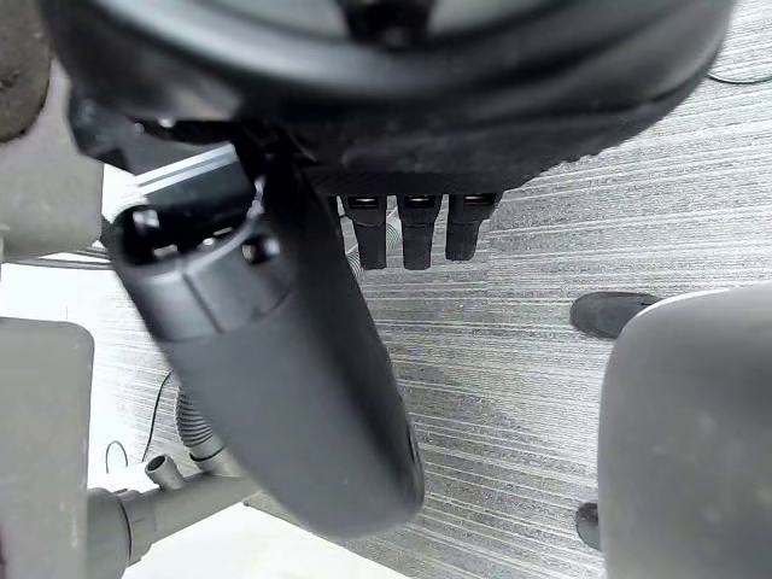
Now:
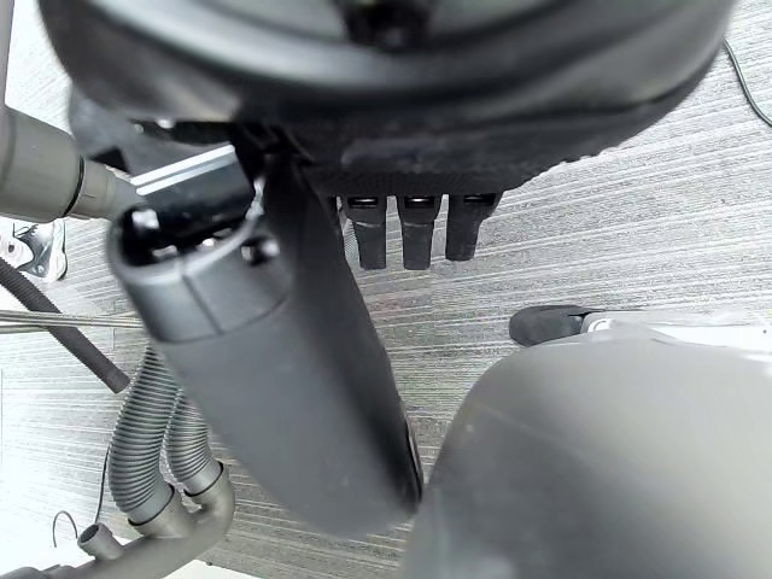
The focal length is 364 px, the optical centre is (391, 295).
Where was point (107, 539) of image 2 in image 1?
[172, 471]
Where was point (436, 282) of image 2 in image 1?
[493, 258]
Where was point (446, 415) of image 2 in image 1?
[490, 394]
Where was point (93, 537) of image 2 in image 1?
[159, 467]
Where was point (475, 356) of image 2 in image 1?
[529, 338]
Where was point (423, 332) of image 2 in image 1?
[475, 308]
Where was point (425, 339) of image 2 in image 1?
[476, 316]
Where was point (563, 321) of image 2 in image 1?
[635, 310]
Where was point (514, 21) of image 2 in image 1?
on the gripper
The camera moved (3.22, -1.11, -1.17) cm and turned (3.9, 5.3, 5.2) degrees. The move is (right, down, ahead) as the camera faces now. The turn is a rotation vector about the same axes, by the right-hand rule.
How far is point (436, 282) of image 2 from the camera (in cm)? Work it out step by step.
Match in image 1: (493, 258)
Lens distortion: small
With the camera's turn undone = (493, 258) rotated by (-3.9, -5.3, -5.2) degrees = (455, 276)
Shift in x = 455 − 436 = 19 px
Pixels from centre = 455 − 391 = 64 px
Depth = (focal length × move right − pixels from centre × move ahead) / shift = (364 × 3.22 − 64 × (-1.17)) / 19 = (1172.08 − (-74.88)) / 19 = 1246.96 / 19 = 65.6 cm
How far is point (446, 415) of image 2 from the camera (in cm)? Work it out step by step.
Match in image 1: (490, 394)
Lens distortion: small
With the camera's turn undone = (490, 394) rotated by (-3.9, -5.3, -5.2) degrees = (466, 411)
Shift in x = 466 − 446 = 20 px
Pixels from centre = 466 − 391 = 75 px
Depth = (focal length × move right − pixels from centre × move ahead) / shift = (364 × 3.22 − 75 × (-1.17)) / 20 = (1172.08 − (-87.75)) / 20 = 1259.83 / 20 = 63.0 cm
